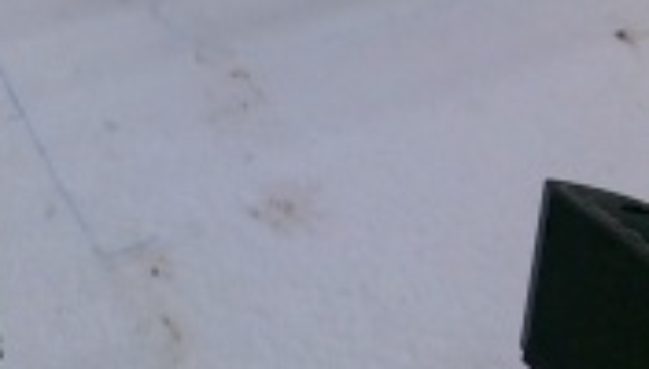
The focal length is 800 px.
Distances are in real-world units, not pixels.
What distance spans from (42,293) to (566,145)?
135 mm

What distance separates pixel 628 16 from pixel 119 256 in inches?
6.97

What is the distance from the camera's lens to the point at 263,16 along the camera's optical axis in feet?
0.83

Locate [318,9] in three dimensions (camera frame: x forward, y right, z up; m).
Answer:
(0.258, -0.003, 0.056)

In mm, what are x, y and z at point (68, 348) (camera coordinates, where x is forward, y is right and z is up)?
(156, -52, -33)

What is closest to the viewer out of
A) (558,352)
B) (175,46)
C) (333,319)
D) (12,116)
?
(558,352)

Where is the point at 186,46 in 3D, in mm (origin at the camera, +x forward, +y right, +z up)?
(238, -42, 42)

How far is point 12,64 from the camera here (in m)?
0.23

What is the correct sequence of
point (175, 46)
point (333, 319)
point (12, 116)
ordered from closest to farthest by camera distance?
1. point (333, 319)
2. point (12, 116)
3. point (175, 46)

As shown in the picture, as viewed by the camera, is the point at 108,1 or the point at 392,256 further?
the point at 108,1

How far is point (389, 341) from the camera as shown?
166 mm

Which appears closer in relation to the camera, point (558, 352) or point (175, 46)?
point (558, 352)

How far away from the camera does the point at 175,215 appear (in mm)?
186

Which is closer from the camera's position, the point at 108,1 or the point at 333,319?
the point at 333,319

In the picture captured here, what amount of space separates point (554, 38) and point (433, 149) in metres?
0.07

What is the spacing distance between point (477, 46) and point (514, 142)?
0.146 feet

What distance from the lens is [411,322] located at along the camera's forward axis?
17.0cm

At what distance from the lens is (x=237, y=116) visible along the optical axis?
0.22 m

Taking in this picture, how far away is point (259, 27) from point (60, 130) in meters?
0.07

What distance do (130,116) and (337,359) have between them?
0.09 metres

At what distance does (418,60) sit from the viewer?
24.0cm

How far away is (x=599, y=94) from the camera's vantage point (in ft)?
0.77

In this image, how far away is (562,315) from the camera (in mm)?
101
